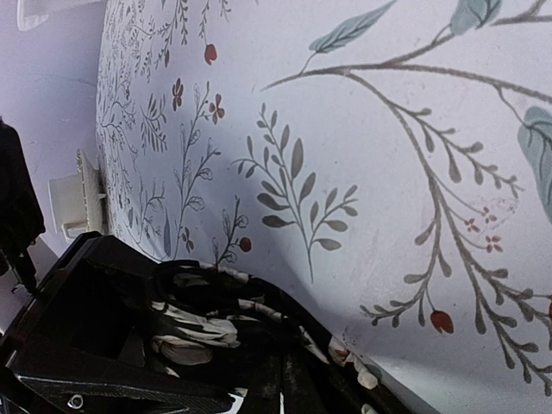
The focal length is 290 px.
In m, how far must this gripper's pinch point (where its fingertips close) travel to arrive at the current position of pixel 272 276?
0.03

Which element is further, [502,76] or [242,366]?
[242,366]

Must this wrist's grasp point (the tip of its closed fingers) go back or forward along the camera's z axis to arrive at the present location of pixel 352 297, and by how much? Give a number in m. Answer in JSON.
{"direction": "back", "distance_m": 0.018}

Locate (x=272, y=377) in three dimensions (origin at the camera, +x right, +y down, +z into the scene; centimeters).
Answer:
(-0.1, 4.8, 7.2)

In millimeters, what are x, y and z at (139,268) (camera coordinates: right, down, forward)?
(-59, 28, 115)

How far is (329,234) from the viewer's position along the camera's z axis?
0.08 meters

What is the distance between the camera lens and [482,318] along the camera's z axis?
49 mm

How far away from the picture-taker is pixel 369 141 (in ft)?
0.21

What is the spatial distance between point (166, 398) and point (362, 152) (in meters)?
0.10

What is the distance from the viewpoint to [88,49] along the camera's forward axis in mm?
410

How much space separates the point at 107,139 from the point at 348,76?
1.201ft

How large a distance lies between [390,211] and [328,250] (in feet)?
0.07

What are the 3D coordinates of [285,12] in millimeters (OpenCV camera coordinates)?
(2, -60, 78)

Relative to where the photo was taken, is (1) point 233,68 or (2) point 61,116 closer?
(1) point 233,68

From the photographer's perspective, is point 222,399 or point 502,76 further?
point 222,399

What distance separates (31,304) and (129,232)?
19.6cm

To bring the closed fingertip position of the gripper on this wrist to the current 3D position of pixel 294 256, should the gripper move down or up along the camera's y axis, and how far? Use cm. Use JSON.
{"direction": "up", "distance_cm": 3.6}

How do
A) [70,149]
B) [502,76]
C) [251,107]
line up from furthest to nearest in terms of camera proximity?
[70,149], [251,107], [502,76]

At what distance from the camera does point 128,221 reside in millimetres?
281

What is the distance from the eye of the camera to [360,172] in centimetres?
6.9

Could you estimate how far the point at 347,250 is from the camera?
0.246ft

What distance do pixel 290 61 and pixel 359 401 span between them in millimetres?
101

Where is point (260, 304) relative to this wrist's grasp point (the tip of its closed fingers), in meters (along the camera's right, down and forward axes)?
(-0.007, -0.019, 0.001)

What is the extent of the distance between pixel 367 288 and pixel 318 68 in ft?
0.20

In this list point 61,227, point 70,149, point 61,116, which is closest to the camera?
point 61,227

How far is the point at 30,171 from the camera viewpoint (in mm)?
432

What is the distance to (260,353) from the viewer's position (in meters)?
0.09
